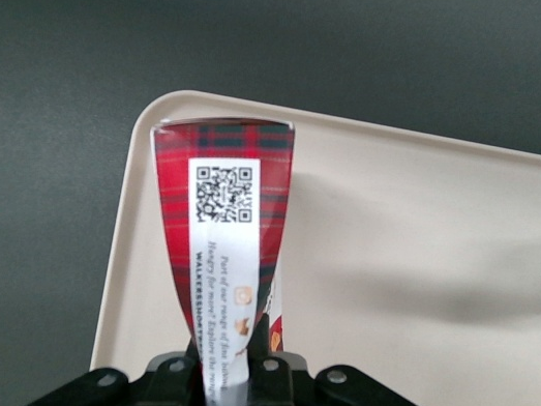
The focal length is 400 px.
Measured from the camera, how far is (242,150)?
4.08 inches

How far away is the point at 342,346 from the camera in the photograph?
10.19 inches

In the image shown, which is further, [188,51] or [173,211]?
[188,51]

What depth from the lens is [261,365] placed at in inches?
4.55

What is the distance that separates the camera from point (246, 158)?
10.4 centimetres

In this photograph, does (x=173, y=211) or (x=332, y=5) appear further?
(x=332, y=5)

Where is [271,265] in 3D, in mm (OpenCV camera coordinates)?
(0, 17, 109)

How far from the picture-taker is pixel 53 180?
9.80 inches

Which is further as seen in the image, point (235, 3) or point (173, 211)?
point (235, 3)

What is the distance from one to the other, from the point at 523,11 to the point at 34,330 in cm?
38.2

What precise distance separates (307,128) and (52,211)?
17.1 cm

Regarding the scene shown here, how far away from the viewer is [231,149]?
10.3cm

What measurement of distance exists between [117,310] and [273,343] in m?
0.135

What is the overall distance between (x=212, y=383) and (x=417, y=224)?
19.6cm

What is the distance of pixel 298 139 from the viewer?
26.0cm

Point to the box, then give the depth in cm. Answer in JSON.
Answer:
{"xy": [227, 207], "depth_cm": 10.3}

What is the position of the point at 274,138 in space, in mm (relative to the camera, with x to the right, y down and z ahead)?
(1, -17, 105)

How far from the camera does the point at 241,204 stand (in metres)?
0.103

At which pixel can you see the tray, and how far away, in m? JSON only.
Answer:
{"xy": [412, 248], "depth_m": 0.264}
